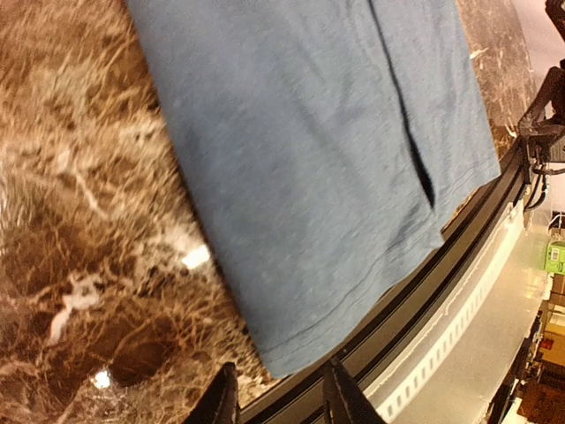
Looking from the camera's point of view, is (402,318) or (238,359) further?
(402,318)

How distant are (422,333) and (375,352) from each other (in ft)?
0.171

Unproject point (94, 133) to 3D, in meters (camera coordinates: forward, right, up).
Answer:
(0.083, -0.058, 0.025)

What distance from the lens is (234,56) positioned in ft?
0.326

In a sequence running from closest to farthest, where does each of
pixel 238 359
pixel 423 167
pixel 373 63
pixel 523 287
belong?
pixel 238 359, pixel 373 63, pixel 423 167, pixel 523 287

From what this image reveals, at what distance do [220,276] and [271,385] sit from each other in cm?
6.4

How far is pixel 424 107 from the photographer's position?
169 millimetres

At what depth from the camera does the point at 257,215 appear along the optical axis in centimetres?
11.0

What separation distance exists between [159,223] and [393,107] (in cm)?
13.4

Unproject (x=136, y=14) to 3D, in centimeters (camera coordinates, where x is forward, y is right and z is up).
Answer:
(8.1, -4.8, 6.8)

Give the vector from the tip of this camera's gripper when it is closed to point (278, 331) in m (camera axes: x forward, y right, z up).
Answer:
(0.027, -0.001, 0.005)

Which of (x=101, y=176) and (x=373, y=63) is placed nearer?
(x=101, y=176)

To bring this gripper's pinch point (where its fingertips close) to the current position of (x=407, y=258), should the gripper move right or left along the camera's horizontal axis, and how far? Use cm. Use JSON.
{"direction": "right", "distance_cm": 7.0}

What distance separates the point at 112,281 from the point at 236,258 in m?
0.045

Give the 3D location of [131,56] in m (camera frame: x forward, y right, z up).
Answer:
(0.086, -0.048, 0.053)

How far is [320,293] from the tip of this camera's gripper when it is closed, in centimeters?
4.2

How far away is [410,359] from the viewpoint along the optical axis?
18.8cm

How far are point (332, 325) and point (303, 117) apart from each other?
0.298ft

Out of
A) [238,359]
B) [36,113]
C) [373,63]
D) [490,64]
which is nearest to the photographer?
[36,113]

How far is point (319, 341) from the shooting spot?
0.127 m

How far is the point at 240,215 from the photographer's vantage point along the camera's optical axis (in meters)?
0.107

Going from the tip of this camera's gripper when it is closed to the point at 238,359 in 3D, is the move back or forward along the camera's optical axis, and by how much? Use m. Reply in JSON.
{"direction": "forward", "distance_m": 0.026}

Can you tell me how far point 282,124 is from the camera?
112 millimetres

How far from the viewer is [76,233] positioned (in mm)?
83

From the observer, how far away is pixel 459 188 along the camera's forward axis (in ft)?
0.641

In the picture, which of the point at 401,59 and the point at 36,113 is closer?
the point at 36,113

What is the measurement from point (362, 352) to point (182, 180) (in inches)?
5.41
